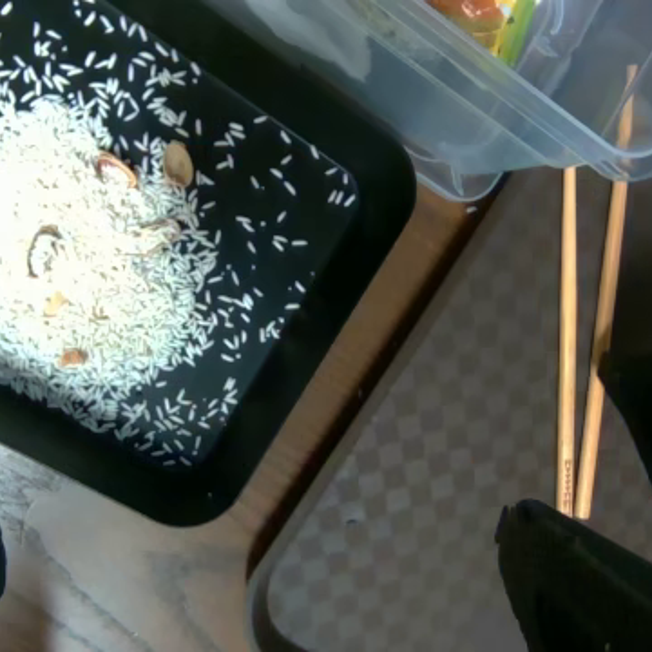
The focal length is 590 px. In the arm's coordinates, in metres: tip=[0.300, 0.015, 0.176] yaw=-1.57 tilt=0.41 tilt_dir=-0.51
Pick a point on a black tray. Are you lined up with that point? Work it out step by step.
Black tray: at (180, 495)
Where the gripper would land: (164, 359)
Gap right in the image ≈ 0.005 m
Gap up in the image ≈ -0.060 m
Image right, in the arm's axes = (cos(yaw), sin(yaw)) = (cos(-1.57), sin(-1.57)) = (0.001, -1.000)
Image up, in the arm's axes = (-sin(yaw), cos(yaw)) = (1.000, 0.001)
Move = gap right * image right + gap up * image up = 0.005 * (0.001, -1.000) + (-0.060) * (1.000, 0.001) = (-0.060, -0.005) m
Target = tip + move = (0.300, 0.015) + (-0.060, -0.005) = (0.240, 0.010) m
Distance to move = sqrt((-0.060)^2 + (-0.005)^2) = 0.060 m
Lined up (within 0.02 m)? 0.060 >= 0.02, so no
